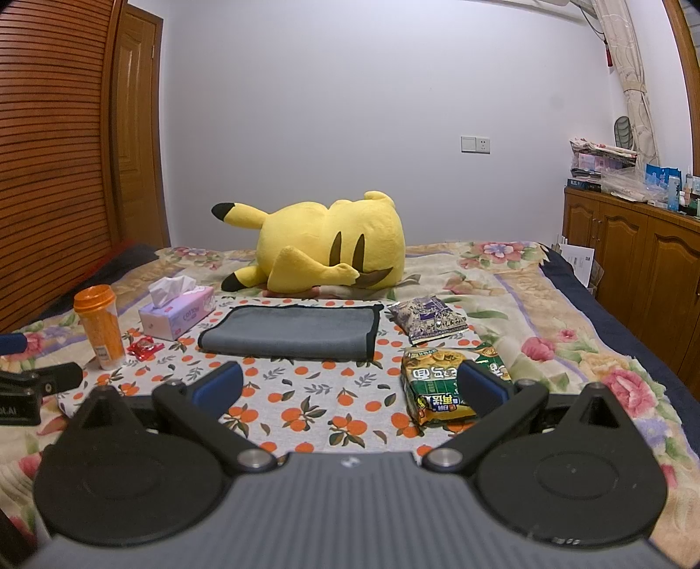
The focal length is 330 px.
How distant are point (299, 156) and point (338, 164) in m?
0.237

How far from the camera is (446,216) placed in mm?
1778

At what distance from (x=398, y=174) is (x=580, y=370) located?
4.947 feet

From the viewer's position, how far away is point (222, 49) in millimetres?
1534

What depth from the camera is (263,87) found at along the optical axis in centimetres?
161.8

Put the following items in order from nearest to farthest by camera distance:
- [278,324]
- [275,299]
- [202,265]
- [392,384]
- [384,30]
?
[392,384] < [278,324] < [275,299] < [202,265] < [384,30]

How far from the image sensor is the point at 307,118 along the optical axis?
1.671 m

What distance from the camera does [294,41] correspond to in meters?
1.498

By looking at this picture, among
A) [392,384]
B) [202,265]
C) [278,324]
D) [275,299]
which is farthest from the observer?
[202,265]

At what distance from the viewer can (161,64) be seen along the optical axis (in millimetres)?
1575

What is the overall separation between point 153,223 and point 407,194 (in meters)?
1.611

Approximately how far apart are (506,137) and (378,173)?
79.0 cm

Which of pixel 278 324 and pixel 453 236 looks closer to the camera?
pixel 278 324

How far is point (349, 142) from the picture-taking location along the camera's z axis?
1.695 metres

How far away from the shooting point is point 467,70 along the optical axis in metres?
1.459

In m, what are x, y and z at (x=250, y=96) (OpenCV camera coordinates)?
(-0.608, -1.155, 1.644)

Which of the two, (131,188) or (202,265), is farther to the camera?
(131,188)

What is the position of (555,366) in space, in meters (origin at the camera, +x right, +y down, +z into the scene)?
(0.350, 0.135, 0.466)

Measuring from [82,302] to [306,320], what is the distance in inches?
16.39

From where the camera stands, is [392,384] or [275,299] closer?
[392,384]

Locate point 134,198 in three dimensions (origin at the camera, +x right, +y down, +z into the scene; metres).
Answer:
(-1.323, -0.542, 1.600)

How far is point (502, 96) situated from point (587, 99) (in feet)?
2.047

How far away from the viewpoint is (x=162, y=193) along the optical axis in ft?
6.165
